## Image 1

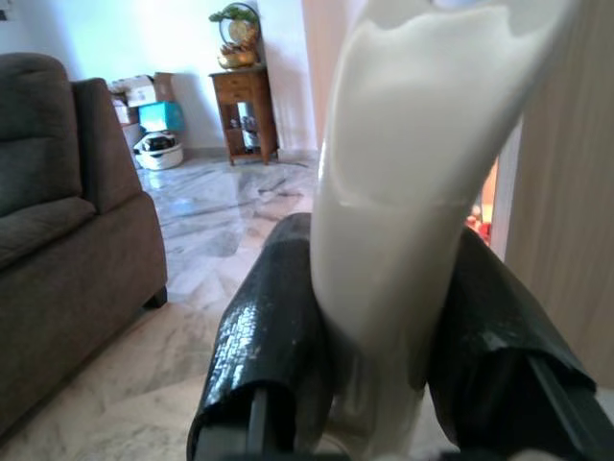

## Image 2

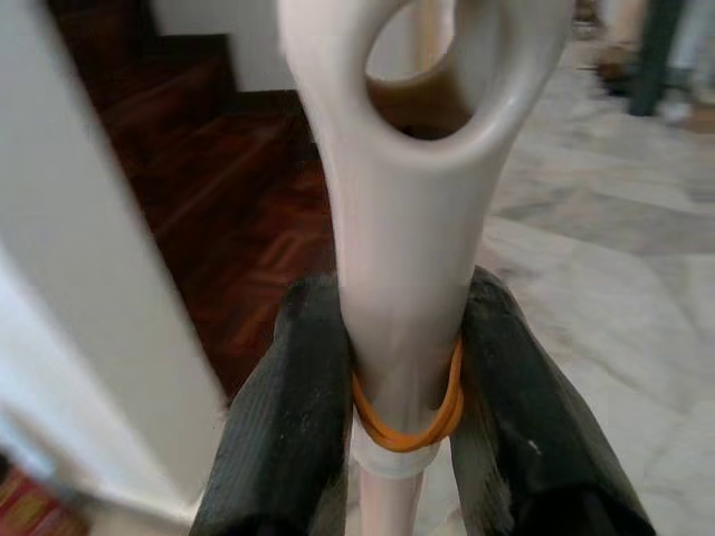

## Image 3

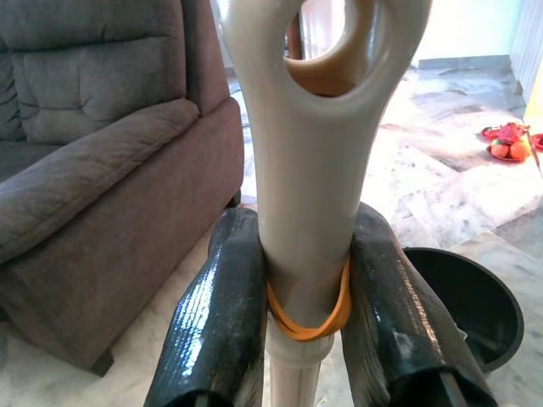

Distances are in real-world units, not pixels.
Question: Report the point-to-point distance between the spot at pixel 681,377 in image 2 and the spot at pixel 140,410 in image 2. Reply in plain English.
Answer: They're about 100.5 centimetres apart.

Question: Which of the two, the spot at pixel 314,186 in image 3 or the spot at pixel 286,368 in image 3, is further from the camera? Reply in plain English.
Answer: The spot at pixel 286,368 in image 3 is farther.

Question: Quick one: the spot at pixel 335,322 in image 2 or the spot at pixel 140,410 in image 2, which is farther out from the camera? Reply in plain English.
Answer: The more distant is the spot at pixel 140,410 in image 2.

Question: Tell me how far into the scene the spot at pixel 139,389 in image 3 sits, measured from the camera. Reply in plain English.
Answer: 90.5 centimetres from the camera.

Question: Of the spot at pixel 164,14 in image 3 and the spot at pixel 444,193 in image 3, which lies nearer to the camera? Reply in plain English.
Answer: Closer: the spot at pixel 164,14 in image 3

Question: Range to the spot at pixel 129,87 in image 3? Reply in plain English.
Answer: I'd estimate 98.4 centimetres.

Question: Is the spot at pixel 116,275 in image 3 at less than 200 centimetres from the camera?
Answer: Yes

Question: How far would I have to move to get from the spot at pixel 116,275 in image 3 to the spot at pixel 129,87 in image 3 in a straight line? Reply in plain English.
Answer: The distance is about 52.1 centimetres.

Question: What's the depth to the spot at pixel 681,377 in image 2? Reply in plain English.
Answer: 93.4 centimetres from the camera.

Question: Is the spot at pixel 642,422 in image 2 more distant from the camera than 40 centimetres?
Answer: Yes

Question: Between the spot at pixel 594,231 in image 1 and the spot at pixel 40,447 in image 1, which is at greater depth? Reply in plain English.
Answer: The spot at pixel 40,447 in image 1 is deeper.

